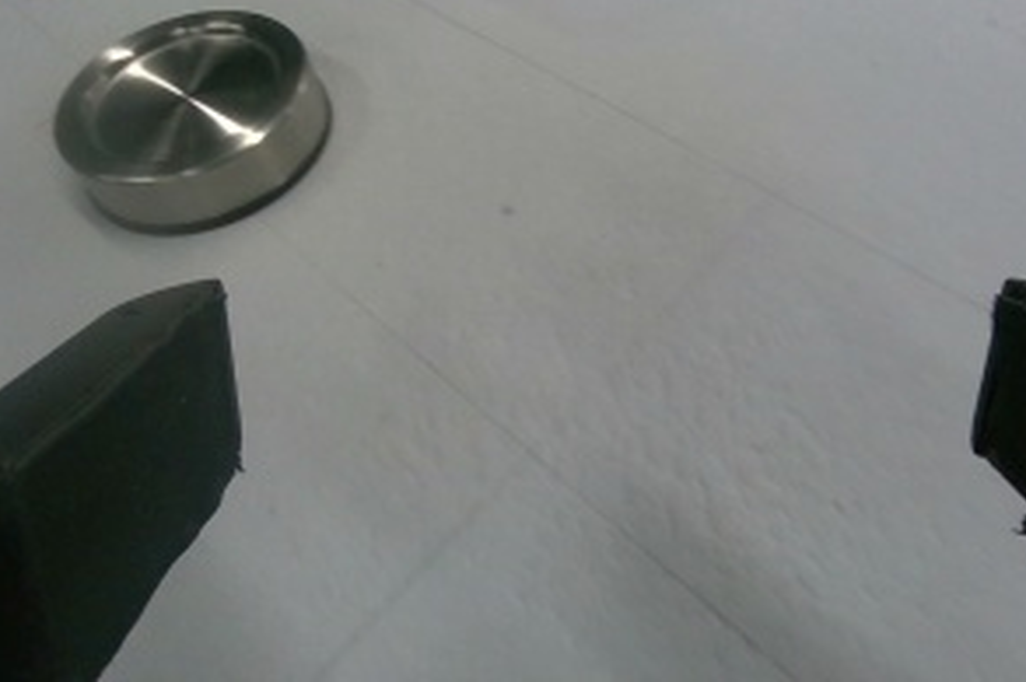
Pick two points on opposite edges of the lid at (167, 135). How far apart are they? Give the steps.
Physical size ≈ 6.7 cm
Endpoints: (83, 181), (308, 60)
Size in pixels = √((308 − 83)² + (181 − 60)²) = 255 px
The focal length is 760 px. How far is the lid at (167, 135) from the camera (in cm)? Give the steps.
Distance from the camera = focal length × physical size / size in pixels = 760 × 6.7 / 255 = 20.0 cm
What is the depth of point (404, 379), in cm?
17.6
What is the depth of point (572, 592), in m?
0.147
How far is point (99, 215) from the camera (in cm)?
21.4
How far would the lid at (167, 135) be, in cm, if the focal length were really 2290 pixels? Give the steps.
Distance from the camera = focal length × physical size / size in pixels = 2290 × 6.7 / 255 = 60.2 cm
